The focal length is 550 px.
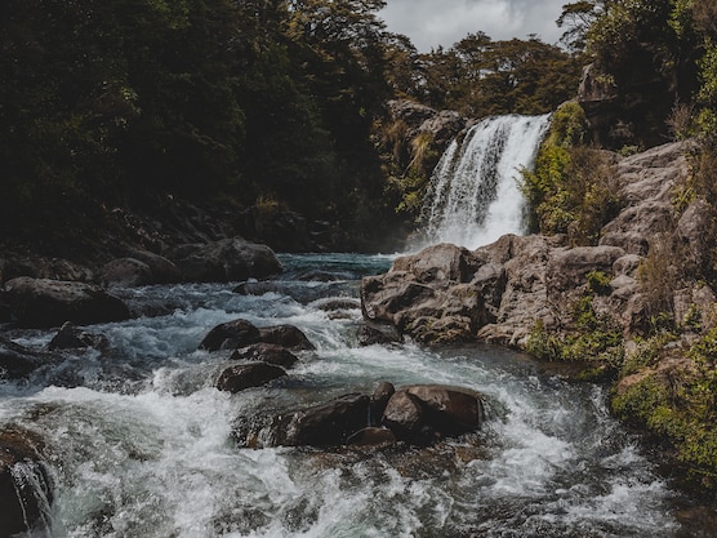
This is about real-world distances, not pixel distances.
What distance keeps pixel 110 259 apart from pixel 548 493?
47.9ft

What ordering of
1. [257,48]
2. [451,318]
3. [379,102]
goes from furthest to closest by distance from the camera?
1. [379,102]
2. [257,48]
3. [451,318]

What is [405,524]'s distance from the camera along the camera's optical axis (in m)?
5.37

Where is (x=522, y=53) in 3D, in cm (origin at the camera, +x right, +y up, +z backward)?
(1214, 1590, -4063)

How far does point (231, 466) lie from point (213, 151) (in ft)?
69.3

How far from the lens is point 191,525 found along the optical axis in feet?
17.4

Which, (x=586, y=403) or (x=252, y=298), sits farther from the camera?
(x=252, y=298)

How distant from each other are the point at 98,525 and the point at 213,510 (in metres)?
1.07

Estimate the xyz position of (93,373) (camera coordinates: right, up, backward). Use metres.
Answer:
(-4.22, -1.66, -8.80)

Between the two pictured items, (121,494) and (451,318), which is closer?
(121,494)

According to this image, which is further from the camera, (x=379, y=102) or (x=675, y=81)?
(x=379, y=102)

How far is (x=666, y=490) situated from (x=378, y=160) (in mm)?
30128

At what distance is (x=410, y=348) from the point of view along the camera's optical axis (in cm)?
1125

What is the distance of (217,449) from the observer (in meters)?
6.74

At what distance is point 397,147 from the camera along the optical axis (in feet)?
111

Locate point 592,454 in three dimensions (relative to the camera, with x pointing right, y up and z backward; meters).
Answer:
(2.89, -2.30, -6.80)

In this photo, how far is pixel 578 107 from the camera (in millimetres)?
20274

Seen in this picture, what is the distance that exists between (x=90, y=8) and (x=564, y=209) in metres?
14.5

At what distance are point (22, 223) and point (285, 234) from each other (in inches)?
539

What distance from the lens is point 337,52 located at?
36.9m

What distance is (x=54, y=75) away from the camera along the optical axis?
15141 mm

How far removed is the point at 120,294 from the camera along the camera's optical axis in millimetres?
14209

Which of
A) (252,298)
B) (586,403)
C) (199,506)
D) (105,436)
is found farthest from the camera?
(252,298)
